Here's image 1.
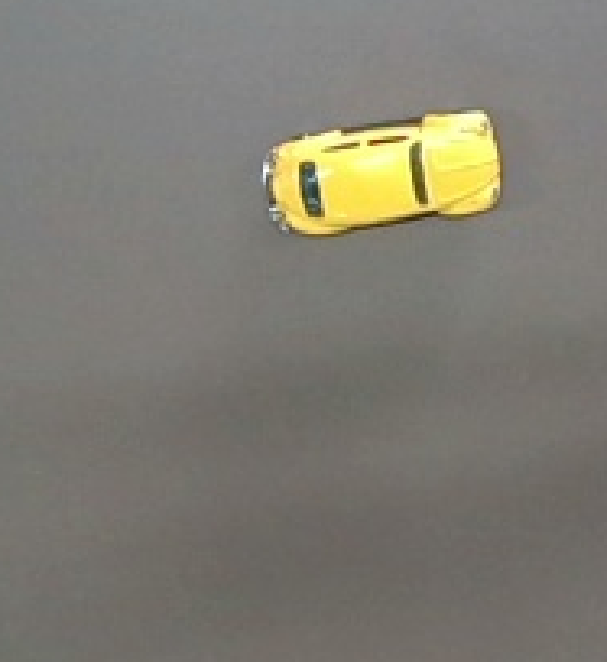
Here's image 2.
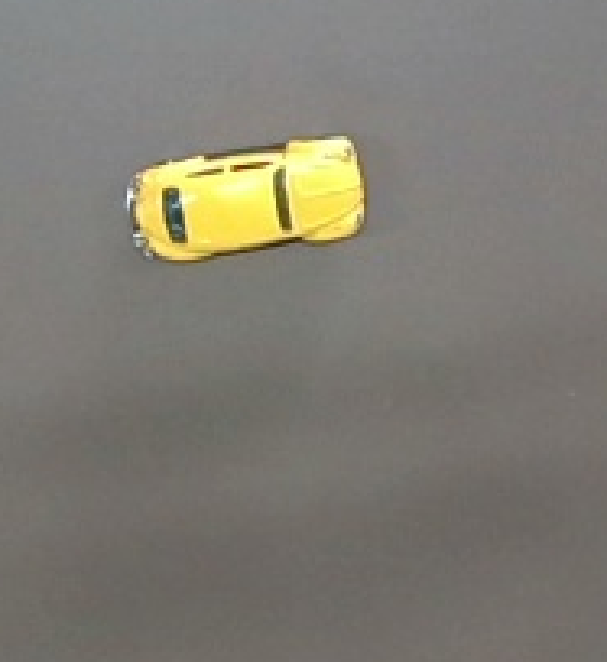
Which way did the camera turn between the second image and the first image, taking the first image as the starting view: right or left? right
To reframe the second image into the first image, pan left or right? left
